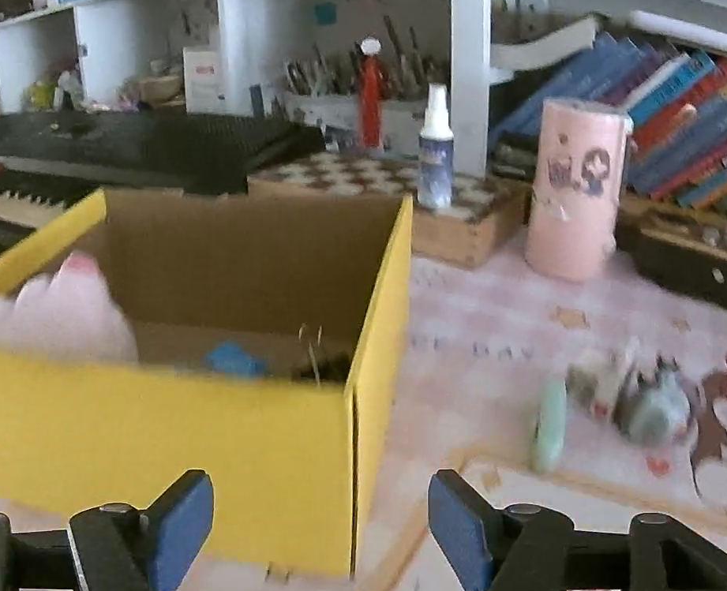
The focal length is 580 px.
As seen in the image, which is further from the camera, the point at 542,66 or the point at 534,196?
the point at 542,66

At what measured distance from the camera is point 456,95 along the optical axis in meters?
0.645

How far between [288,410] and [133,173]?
641mm

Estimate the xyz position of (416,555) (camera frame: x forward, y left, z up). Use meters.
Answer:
(0.277, -0.028, -0.130)

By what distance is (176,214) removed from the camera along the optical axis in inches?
16.40

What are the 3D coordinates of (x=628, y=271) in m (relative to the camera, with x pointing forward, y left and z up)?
(0.568, -0.275, 0.029)

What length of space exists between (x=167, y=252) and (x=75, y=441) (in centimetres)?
21.5

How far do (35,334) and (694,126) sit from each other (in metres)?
0.678

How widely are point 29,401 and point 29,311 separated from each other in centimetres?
5.4

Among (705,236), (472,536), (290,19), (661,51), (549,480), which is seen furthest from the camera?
(290,19)

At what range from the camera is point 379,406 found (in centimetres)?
30.0

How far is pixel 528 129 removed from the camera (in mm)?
689

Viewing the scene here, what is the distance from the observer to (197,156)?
2.460ft

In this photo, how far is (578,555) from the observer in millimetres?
81

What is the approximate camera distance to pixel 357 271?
0.410 metres

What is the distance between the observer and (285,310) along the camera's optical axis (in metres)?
0.440

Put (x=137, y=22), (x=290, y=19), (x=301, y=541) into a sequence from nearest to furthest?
1. (x=301, y=541)
2. (x=290, y=19)
3. (x=137, y=22)

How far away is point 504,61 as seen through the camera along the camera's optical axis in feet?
2.080

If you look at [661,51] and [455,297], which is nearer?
[455,297]

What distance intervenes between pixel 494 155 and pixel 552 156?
7.53 inches

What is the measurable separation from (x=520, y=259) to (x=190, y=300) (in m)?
0.322

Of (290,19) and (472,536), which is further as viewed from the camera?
(290,19)

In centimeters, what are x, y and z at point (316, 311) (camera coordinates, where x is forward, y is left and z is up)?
(43.5, 3.4, -1.2)
